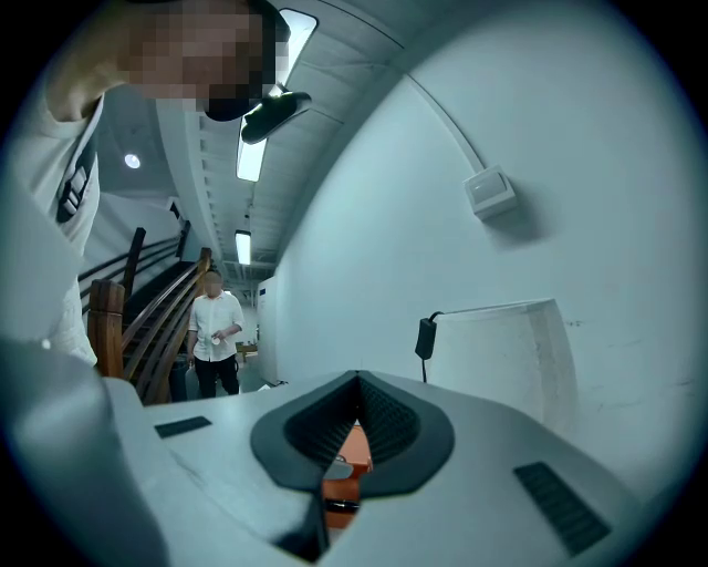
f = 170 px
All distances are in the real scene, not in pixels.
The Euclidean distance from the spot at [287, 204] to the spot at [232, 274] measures 100.0 inches.
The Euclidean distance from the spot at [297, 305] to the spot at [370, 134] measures 53.8 inches.
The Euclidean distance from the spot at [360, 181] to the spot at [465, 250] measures 24.2 inches.
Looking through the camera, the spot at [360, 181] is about 28.0 inches away.
